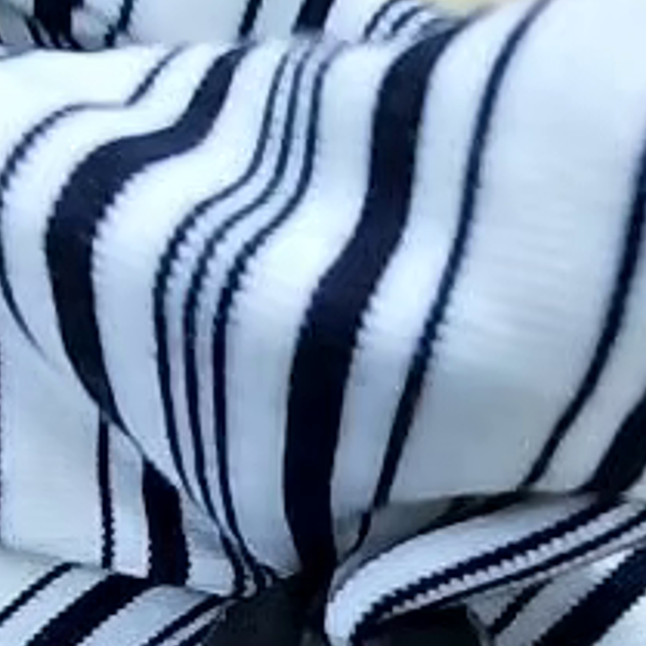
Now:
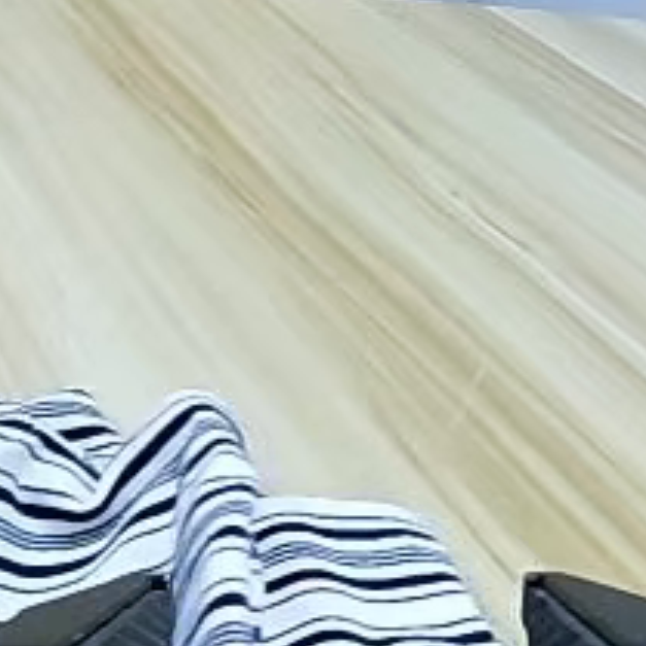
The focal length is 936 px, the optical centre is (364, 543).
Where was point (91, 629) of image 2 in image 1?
on the gripper
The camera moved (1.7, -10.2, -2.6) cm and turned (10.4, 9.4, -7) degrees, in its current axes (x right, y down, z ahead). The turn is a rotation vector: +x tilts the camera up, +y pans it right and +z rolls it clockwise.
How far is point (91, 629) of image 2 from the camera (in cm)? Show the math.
Same point in image 1: it moves with the camera, so can't triangulate
Depth by eye ≈ 8.2 cm
